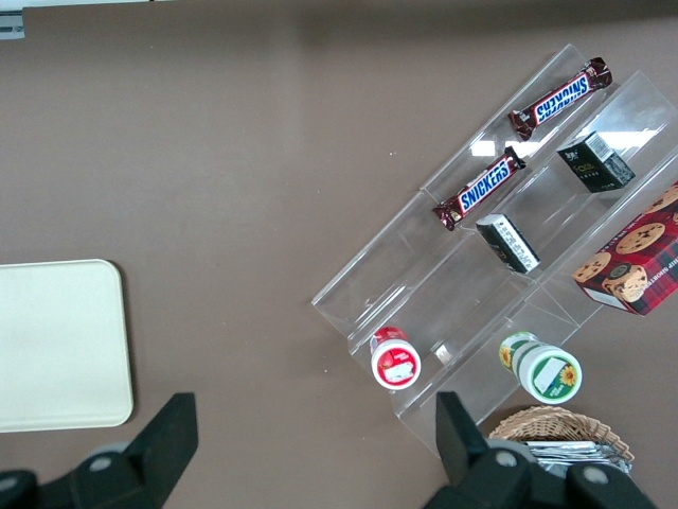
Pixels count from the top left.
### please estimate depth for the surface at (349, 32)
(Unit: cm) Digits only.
59.8

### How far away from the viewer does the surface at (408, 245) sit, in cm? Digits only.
61.9

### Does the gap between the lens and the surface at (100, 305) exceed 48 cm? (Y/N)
Y

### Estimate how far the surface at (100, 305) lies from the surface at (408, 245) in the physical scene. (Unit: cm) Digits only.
45.9

